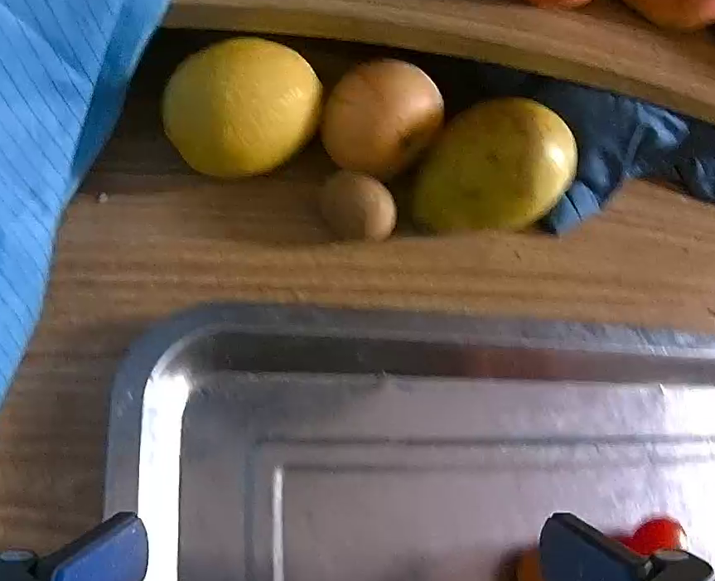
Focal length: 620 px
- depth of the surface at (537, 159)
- Relative to the camera, the surface at (537, 159) sits at a depth of 21.9 cm.
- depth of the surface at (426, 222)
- Relative to the camera, the surface at (426, 222) sits at a depth of 23.4 cm.
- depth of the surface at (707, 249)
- Relative to the camera, the surface at (707, 249) sits at a depth of 28.4 cm.
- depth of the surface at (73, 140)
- Relative to the camera, the surface at (73, 140) sits at a depth of 18.4 cm.
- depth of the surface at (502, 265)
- Relative to the camera, the surface at (502, 265) sits at a depth of 25.1 cm.
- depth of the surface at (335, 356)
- Relative to the camera, the surface at (335, 356) sits at a depth of 20.7 cm.
